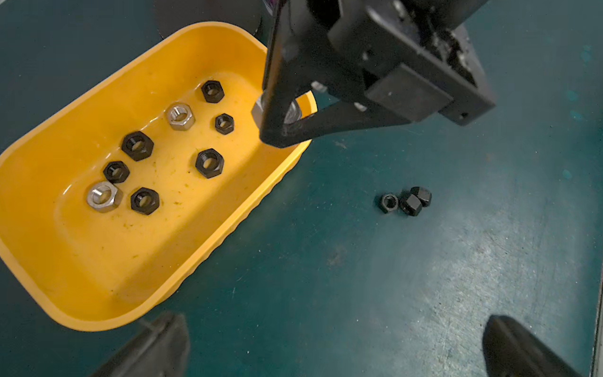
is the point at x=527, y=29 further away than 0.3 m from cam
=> Yes.
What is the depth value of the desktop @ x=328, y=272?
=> 0.31 m.
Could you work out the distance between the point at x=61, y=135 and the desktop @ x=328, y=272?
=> 0.25 m.
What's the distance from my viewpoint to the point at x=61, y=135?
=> 0.29 m.
